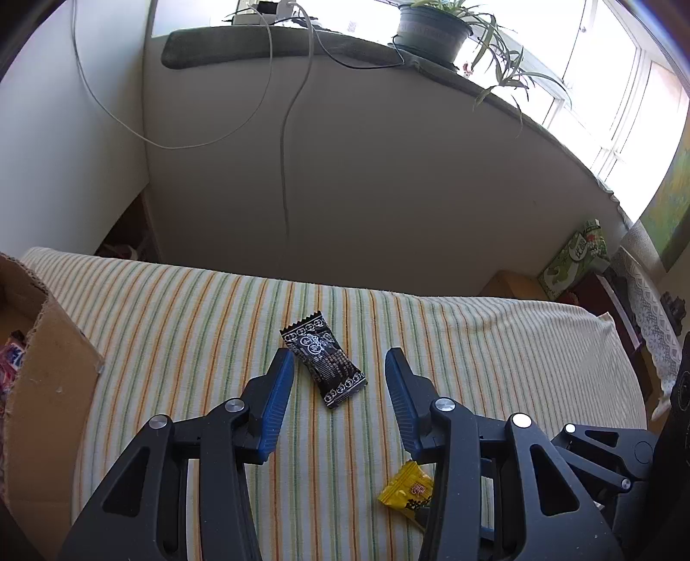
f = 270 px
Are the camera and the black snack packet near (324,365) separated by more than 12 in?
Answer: No.
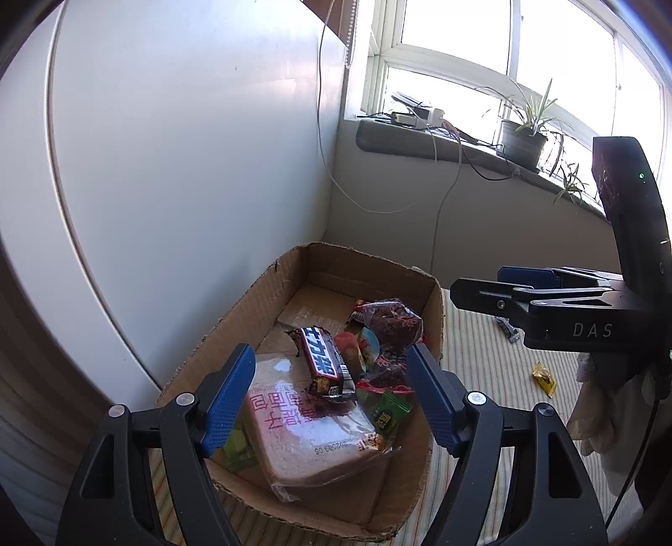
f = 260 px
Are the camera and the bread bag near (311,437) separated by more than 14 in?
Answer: No.
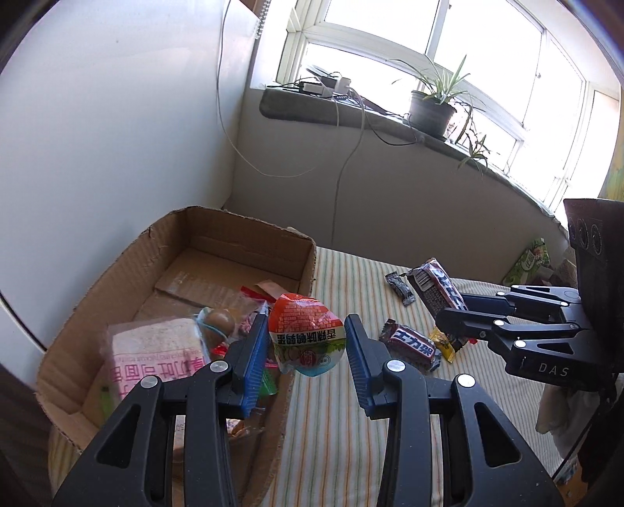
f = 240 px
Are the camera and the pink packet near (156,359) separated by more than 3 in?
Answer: Yes.
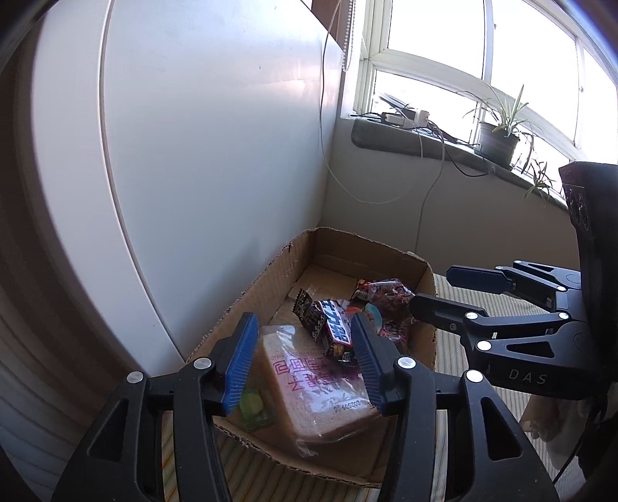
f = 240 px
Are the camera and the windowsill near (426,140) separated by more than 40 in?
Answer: No.
